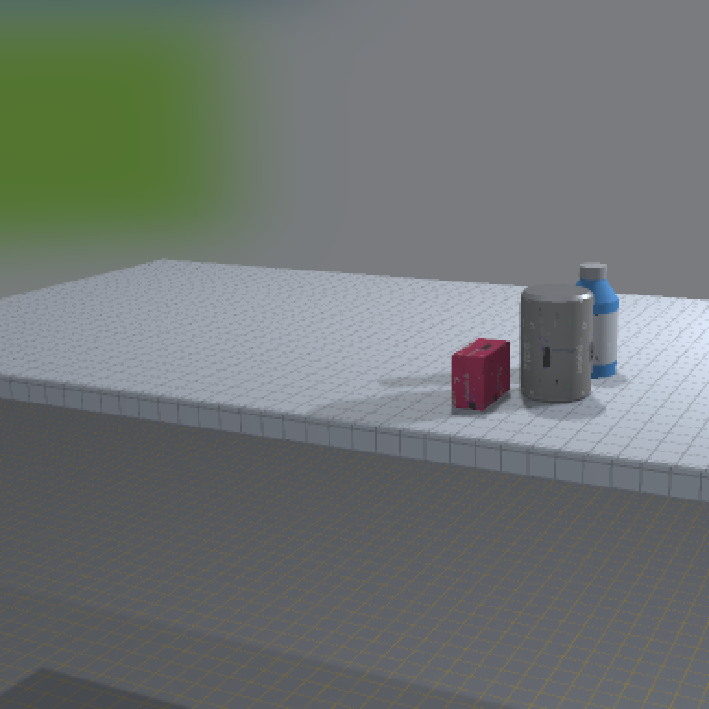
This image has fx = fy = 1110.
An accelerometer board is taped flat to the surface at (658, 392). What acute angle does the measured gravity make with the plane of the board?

90°

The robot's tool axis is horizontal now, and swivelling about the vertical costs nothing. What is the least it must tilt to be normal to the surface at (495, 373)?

0°

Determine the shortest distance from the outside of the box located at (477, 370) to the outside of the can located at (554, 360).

12 mm

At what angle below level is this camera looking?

14°

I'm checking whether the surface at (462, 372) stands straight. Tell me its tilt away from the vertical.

0°

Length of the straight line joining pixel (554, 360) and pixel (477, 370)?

81 mm

